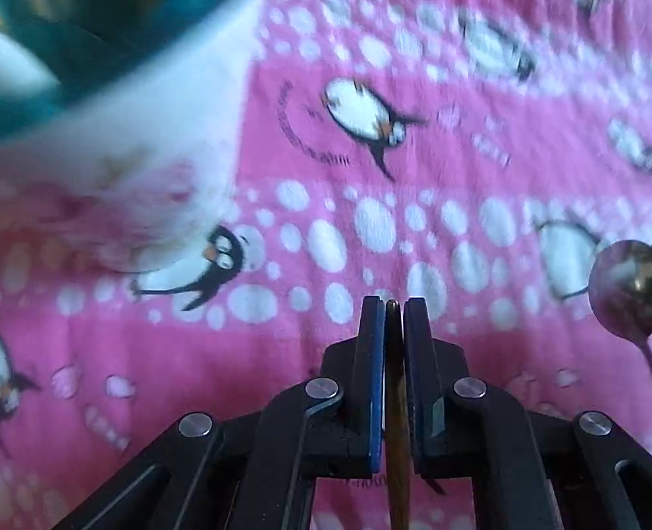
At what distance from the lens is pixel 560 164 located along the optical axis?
0.655 ft

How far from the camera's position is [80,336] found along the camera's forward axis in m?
0.15

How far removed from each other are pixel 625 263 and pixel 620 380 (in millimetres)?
76

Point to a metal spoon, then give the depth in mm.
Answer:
(629, 298), 125 mm

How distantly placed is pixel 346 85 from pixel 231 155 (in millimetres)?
94

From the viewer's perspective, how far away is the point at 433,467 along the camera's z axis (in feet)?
0.23

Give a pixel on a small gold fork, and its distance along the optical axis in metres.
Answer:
[399,508], 0.135 metres

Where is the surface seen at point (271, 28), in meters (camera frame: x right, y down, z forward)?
(-0.037, -0.135, 0.207)

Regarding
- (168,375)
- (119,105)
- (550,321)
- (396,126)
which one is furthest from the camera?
(396,126)

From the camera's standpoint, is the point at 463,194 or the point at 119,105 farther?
the point at 463,194

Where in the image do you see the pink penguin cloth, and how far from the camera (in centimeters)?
(527,152), 20.0 centimeters

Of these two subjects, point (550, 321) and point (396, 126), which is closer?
point (550, 321)

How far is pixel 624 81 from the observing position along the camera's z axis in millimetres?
231

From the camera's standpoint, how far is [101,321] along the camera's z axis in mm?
151

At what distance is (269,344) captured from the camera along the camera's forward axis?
0.513ft

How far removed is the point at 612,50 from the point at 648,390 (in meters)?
0.26

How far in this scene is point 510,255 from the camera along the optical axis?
0.585 feet

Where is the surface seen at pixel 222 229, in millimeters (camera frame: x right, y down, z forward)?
(-45, -14, 171)

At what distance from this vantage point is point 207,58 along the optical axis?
7.7cm

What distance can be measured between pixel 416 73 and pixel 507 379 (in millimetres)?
170
